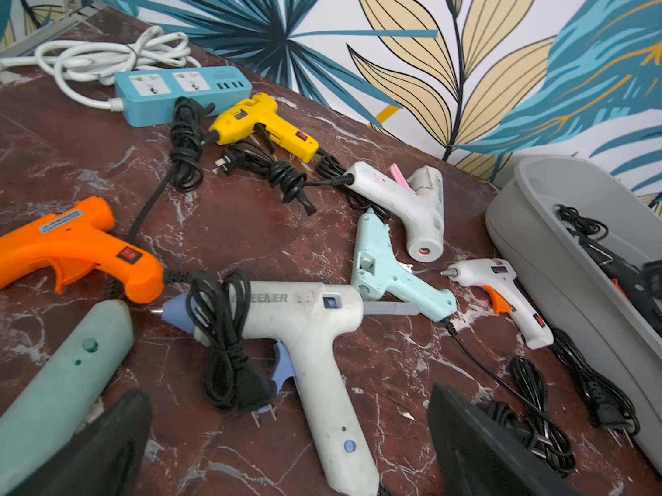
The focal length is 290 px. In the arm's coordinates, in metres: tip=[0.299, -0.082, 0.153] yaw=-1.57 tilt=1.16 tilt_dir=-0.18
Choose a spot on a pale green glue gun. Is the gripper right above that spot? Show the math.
Pale green glue gun: at (381, 274)
Spot straight below the gripper: (209, 438)
Offset right in the picture ≈ 0.149 m
Offset up in the picture ≈ 0.133 m
Picture right, in the arm's axes = (cos(yaw), sin(yaw)) = (cos(-1.57), sin(-1.57)) = (0.001, -1.000)
Picture up, in the arm's axes = (-sin(yaw), cos(yaw)) = (1.000, 0.001)
Move = offset right × picture right + offset up × picture up = 0.149 × (0.001, -1.000) + 0.133 × (1.000, 0.001) = (0.133, -0.149) m
Target = tip + move = (0.299, -0.082) + (0.133, -0.149) = (0.432, -0.231) m
Distance to move = √(0.133² + (-0.149)²) = 0.200 m
Lined up (within 0.02 m)? 0.200 ≥ 0.02, so no
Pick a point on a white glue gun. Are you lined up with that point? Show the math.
White glue gun: at (492, 274)
Spot straight below the gripper: (209, 438)
Offset right in the picture ≈ 0.317 m
Offset up in the picture ≈ 0.164 m
Picture right, in the arm's axes = (cos(yaw), sin(yaw)) = (cos(-1.57), sin(-1.57)) = (0.001, -1.000)
Picture up, in the arm's axes = (-sin(yaw), cos(yaw)) = (1.000, 0.001)
Move = offset right × picture right + offset up × picture up = 0.317 × (0.001, -1.000) + 0.164 × (1.000, 0.001) = (0.164, -0.317) m
Target = tip + move = (0.299, -0.082) + (0.164, -0.317) = (0.463, -0.399) m
Distance to move = √(0.164² + (-0.317)²) = 0.357 m
Lined up (within 0.02 m)? 0.357 ≥ 0.02, so no
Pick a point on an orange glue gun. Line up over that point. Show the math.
Orange glue gun: at (67, 242)
Spot straight below the gripper: (209, 438)
Offset right in the picture ≈ -0.122 m
Offset up in the picture ≈ 0.106 m
Picture right, in the arm's axes = (cos(yaw), sin(yaw)) = (cos(-1.57), sin(-1.57)) = (0.001, -1.000)
Picture up, in the arm's axes = (-sin(yaw), cos(yaw)) = (1.000, 0.001)
Move = offset right × picture right + offset up × picture up = -0.122 × (0.001, -1.000) + 0.106 × (1.000, 0.001) = (0.106, 0.122) m
Target = tip + move = (0.299, -0.082) + (0.106, 0.122) = (0.405, 0.040) m
Distance to move = √(0.106² + 0.122²) = 0.162 m
Already lined up (within 0.02 m)? 0.162 ≥ 0.02, so no
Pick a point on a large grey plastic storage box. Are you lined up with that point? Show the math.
Large grey plastic storage box: at (579, 302)
Spot straight below the gripper: (209, 438)
Offset right in the picture ≈ 0.395 m
Offset up in the picture ≈ 0.127 m
Picture right, in the arm's axes = (cos(yaw), sin(yaw)) = (cos(-1.57), sin(-1.57)) = (0.001, -1.000)
Picture up, in the arm's axes = (-sin(yaw), cos(yaw)) = (1.000, 0.001)
Move = offset right × picture right + offset up × picture up = 0.395 × (0.001, -1.000) + 0.127 × (1.000, 0.001) = (0.127, -0.395) m
Target = tip + move = (0.299, -0.082) + (0.127, -0.395) = (0.426, -0.477) m
Distance to move = √(0.127² + (-0.395)²) = 0.415 m
Lined up (within 0.02 m)? 0.415 ≥ 0.02, so no
